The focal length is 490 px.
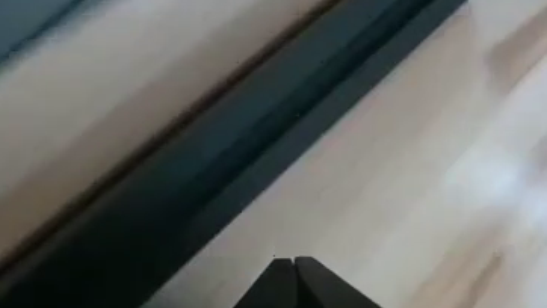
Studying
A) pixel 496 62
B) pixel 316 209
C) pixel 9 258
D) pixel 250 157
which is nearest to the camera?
pixel 9 258

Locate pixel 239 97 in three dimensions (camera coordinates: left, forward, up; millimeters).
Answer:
(8, 111, 12)

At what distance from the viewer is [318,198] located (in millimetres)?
132

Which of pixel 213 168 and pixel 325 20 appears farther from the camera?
pixel 325 20

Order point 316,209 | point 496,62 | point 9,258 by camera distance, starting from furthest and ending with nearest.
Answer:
1. point 496,62
2. point 316,209
3. point 9,258

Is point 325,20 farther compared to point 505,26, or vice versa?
point 505,26

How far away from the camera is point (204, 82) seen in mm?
110

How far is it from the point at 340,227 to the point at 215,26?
0.06 metres

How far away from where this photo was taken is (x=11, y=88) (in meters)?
0.09

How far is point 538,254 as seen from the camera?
7.73 inches

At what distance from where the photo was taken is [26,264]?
8.6cm

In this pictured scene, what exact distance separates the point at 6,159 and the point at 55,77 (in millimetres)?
18

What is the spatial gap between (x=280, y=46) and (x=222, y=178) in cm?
3.6

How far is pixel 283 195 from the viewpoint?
0.411ft

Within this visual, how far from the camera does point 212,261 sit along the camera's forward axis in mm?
115

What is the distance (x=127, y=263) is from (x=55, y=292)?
0.57 inches

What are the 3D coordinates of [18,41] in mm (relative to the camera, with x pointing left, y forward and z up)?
(47, 91, 21)

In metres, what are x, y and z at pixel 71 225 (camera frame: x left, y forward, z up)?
(0.038, 0.091, -0.014)

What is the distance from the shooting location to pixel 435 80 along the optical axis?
155mm

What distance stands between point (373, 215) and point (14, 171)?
96mm

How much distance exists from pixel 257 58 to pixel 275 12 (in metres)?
0.01

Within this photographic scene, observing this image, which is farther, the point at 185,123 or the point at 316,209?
the point at 316,209

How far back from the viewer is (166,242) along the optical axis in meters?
0.10
